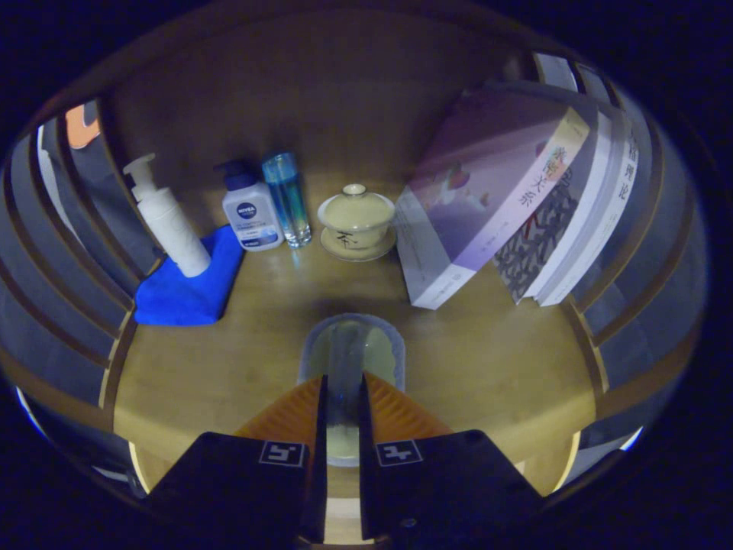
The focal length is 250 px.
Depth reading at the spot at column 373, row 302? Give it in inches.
Around 9.4 in.
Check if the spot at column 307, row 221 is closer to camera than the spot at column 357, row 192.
No.
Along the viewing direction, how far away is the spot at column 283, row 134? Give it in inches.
Around 8.3 in.
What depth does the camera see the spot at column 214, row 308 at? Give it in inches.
Around 8.5 in.
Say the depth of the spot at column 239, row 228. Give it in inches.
Around 10.2 in.
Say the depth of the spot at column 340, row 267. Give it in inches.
Around 10.7 in.
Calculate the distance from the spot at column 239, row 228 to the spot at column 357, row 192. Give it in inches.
Around 5.8 in.
